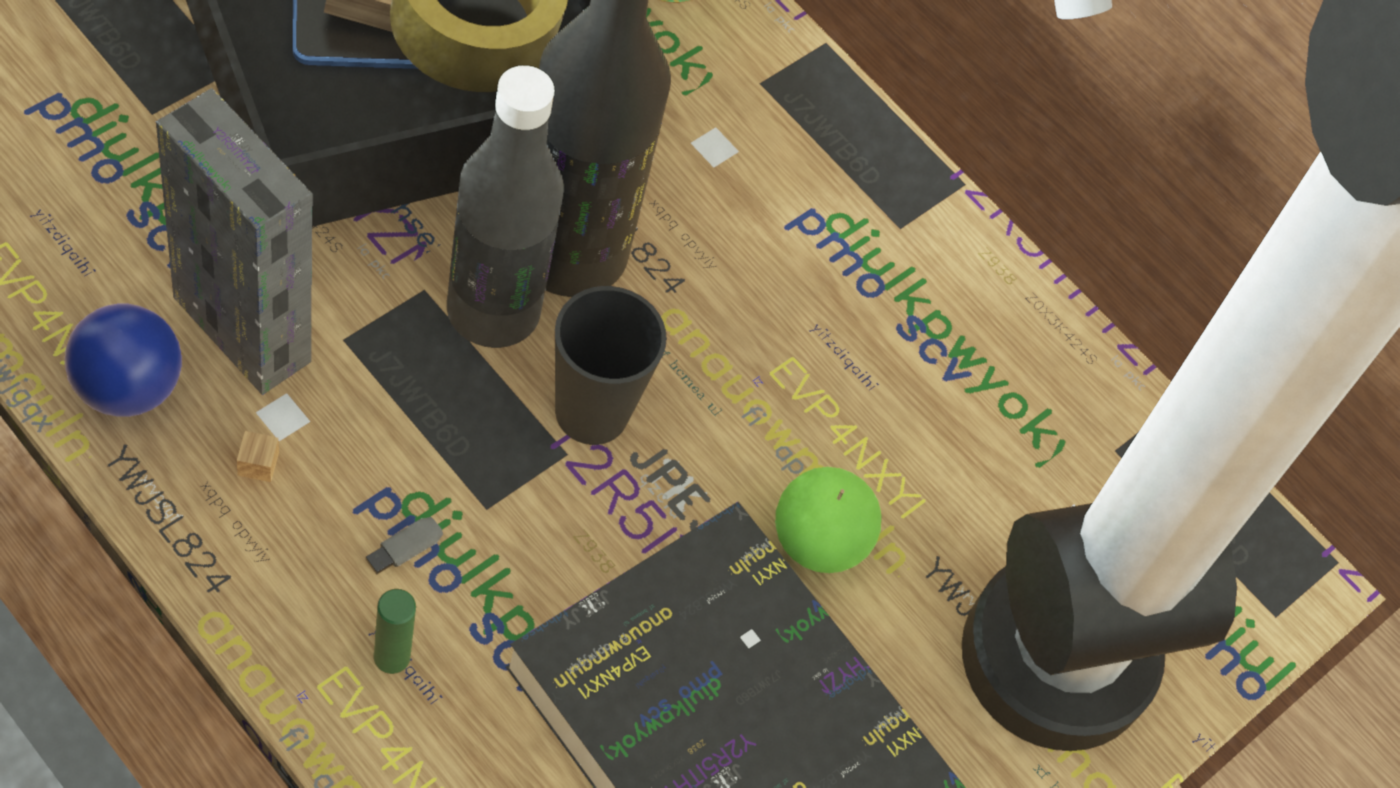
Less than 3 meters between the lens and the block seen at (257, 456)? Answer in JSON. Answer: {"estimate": true}
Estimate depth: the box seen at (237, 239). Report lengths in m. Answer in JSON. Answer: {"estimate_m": 1.2}
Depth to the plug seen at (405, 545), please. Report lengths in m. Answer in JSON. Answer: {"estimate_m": 1.3}
